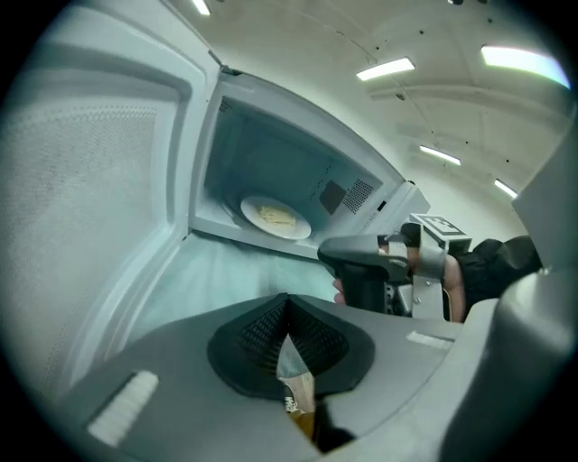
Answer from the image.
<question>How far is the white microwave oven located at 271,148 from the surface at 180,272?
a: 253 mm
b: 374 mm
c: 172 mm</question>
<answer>b</answer>
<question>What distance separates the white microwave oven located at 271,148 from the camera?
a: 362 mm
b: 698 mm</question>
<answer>a</answer>
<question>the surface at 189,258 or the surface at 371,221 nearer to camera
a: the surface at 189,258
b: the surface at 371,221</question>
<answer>a</answer>
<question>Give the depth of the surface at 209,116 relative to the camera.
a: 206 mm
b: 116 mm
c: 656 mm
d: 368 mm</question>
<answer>b</answer>
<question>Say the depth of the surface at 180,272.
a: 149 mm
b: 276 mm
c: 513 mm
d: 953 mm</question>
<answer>a</answer>
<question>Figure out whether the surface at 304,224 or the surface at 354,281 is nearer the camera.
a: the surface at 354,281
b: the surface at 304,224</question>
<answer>a</answer>
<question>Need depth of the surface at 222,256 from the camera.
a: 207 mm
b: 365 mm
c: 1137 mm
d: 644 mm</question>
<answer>a</answer>
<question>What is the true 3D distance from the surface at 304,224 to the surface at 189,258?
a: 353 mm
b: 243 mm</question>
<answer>b</answer>
